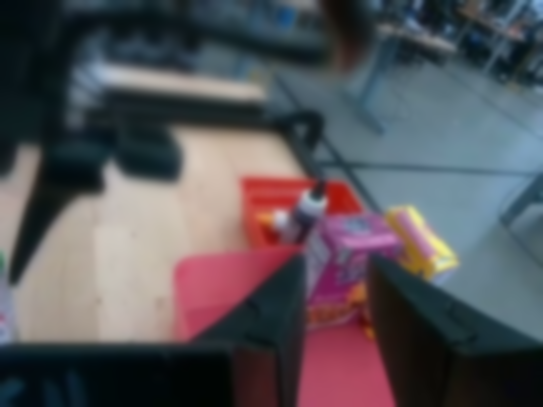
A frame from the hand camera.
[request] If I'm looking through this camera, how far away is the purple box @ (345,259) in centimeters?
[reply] 29.8cm
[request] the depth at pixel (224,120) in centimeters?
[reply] 60.8cm
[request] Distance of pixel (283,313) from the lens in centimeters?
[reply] 6.8cm
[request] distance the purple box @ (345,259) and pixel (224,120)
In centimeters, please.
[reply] 38.4cm
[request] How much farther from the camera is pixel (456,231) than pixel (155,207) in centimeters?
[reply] 165.7cm
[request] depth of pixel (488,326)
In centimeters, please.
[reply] 6.0cm
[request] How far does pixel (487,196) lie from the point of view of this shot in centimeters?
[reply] 255.9cm
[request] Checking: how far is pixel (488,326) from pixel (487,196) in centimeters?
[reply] 293.4cm
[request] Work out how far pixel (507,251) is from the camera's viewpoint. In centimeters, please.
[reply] 209.5cm
